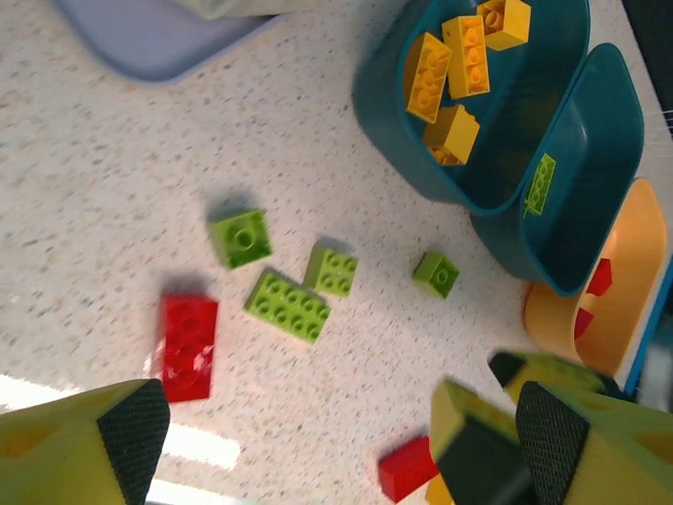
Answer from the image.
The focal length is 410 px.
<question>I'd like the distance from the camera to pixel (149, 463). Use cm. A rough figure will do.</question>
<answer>9 cm</answer>
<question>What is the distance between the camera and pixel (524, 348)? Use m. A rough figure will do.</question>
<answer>0.50 m</answer>
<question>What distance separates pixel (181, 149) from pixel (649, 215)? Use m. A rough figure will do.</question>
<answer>0.58 m</answer>
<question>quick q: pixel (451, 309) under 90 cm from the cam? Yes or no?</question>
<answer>Yes</answer>
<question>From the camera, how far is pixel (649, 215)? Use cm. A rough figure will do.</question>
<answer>54 cm</answer>
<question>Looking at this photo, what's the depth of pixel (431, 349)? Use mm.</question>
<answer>406 mm</answer>
